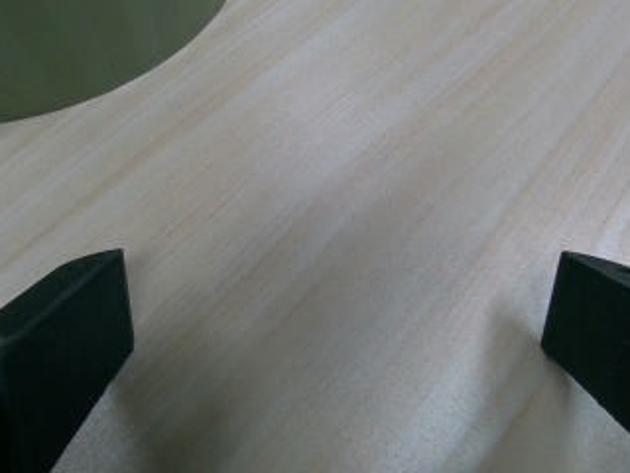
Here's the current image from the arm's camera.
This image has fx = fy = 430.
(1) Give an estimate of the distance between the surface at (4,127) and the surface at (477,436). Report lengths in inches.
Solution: 6.0in
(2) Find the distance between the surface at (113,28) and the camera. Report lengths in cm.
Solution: It's about 11.6cm away.
